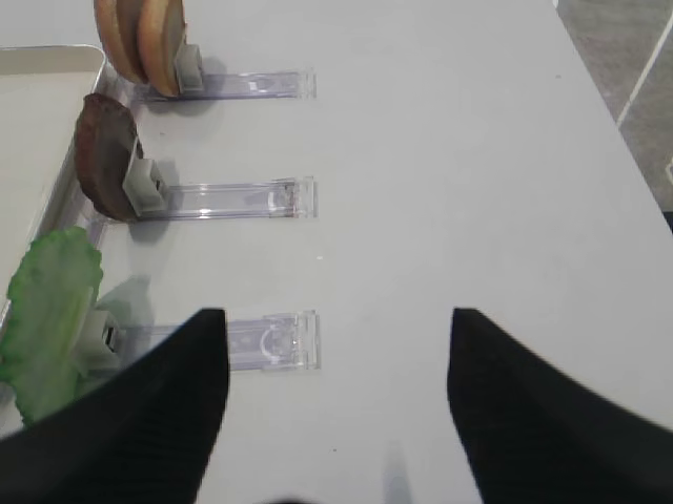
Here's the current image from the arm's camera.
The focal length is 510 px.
Roughly how far is pixel (646, 72) from pixel (425, 443) in the actual scene? Answer in inches. Format: JSON -> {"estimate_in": 72.8}
Could you work out the distance between pixel (51, 348) and pixel (550, 208)? Answer in inches. Format: JSON -> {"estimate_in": 13.4}
For this image, determine the depth of pixel (550, 208). Answer in inches. Format: JSON -> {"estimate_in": 15.5}
Can you measure pixel (656, 32) to pixel (209, 148)? Answer in inches. Format: JSON -> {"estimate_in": 81.0}
Can you tell me whether pixel (51, 348) or pixel (131, 342) is closer to the camera? Format: JSON -> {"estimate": "pixel (51, 348)"}
Ranking pixel (209, 148) and pixel (425, 443) by distance from the camera, which comes out farther? Format: JSON -> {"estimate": "pixel (209, 148)"}
camera to pixel (646, 72) distance pls
Answer in inches. Format: JSON -> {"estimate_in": 67.6}
Distance of pixel (656, 32) from the lens? Answer in inches. Format: JSON -> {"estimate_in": 74.5}
